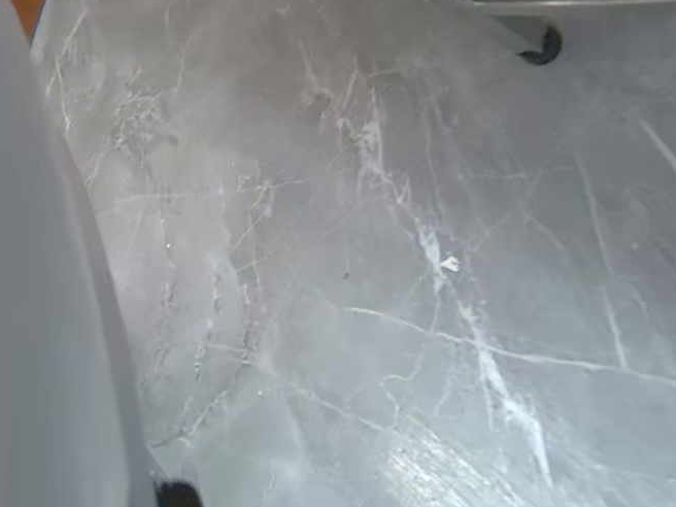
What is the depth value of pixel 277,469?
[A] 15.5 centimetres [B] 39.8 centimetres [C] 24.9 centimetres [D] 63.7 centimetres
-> B
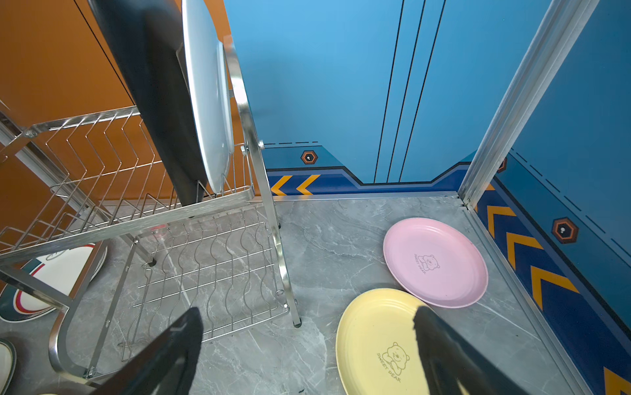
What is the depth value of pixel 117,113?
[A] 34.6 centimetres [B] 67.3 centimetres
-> A
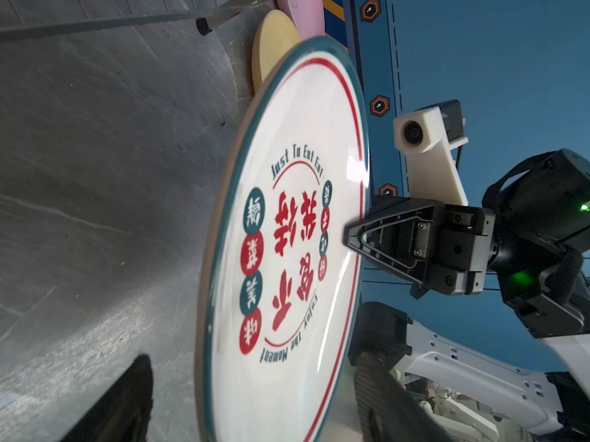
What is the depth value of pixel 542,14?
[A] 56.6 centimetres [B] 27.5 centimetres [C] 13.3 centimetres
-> A
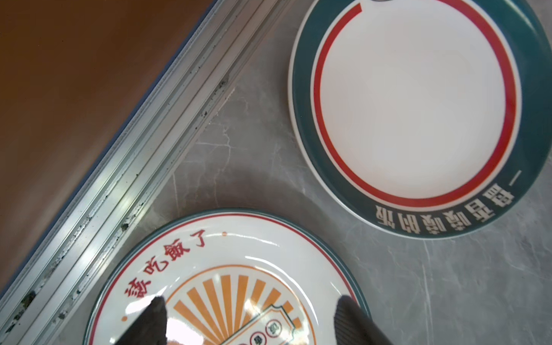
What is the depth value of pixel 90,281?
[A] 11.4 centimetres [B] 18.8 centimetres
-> B
